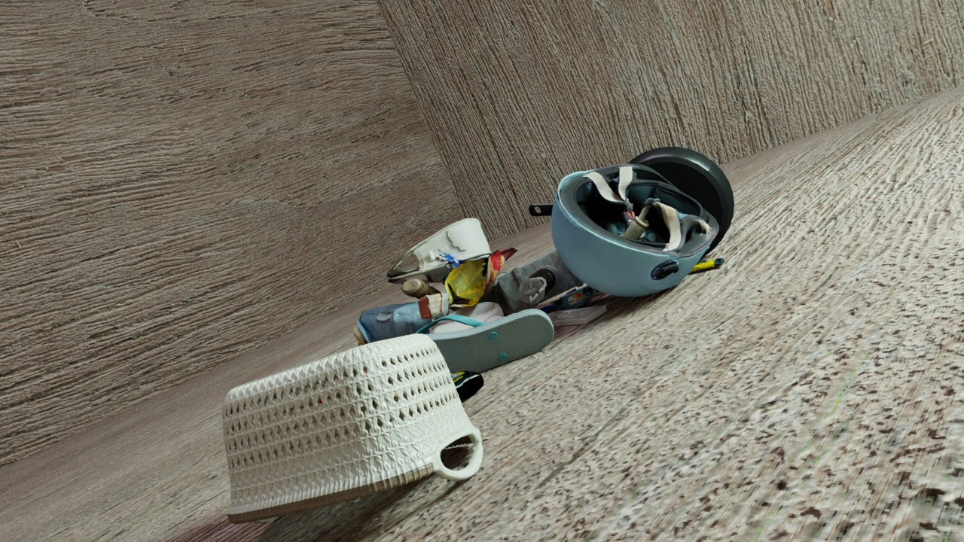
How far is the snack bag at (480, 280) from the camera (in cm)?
120.6
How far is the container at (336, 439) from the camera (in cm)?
68.2
